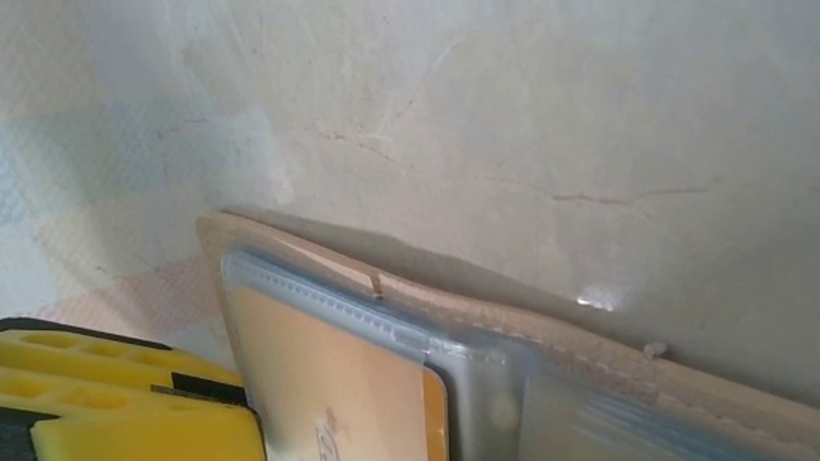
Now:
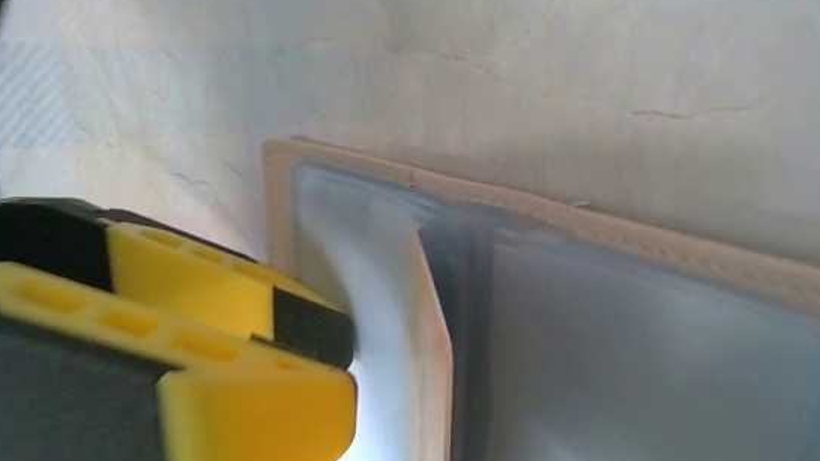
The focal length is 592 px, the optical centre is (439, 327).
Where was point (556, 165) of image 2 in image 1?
[475, 262]
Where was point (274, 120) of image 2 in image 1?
[171, 212]
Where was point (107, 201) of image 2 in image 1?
[46, 294]
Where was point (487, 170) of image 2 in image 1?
[398, 267]
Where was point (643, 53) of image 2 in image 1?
[553, 121]
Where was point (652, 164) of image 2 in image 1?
[590, 261]
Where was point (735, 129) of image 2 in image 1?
[690, 217]
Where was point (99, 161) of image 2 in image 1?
[30, 254]
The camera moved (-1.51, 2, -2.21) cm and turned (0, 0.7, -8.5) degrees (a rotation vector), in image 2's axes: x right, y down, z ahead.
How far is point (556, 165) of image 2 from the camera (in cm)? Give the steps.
Same point in image 1: (475, 262)
Lens distortion: small
Corrected for the turn = (475, 262) rotated by (0, -0.7, 8.5) degrees = (477, 268)
Disparity in y = 268 - 165 = 103 px
Pixels from centre = 268 - 327 = -59 px
Depth = (focal length * move down - pixels from centre * move ahead) / disparity = (592 * 2 - (-59) * (-2.21)) / 103 = (1184 - 130.39) / 103 = 1053.61 / 103 = 10.2 cm
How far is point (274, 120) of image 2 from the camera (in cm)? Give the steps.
Same point in image 1: (171, 212)
Lens distortion: small
Corrected for the turn = (171, 212) rotated by (0, -0.7, 8.5) degrees = (182, 172)
Disparity in x = 182 - 274 = -92 px
Pixels from centre = 182 - 439 = -257 px
Depth = (focal length * move right - pixels from centre * move ahead) / disparity = (592 * (-1.51) - (-257) * (-2.21)) / (-92) = (-893.92 - 567.97) / (-92) = -1461.89 / (-92) = 15.9 cm
